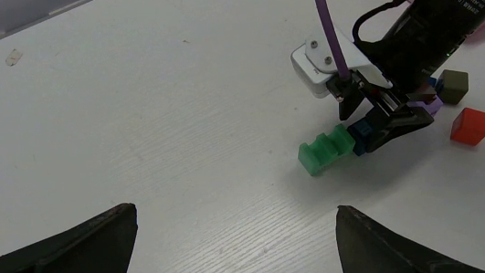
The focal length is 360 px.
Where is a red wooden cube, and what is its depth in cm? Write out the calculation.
Pixel: (469, 130)
Opposite edges: (466, 143), (475, 110)
Size in the image = √((475 - 466)² + (143 - 110)²) = 34 px
Actual size ≈ 4.0 cm
Distance = focal length × actual size / size in the image = 360 × 4.0 / 34 = 42.4 cm
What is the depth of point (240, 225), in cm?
40.8
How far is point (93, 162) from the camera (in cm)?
45.6
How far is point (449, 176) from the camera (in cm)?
41.5
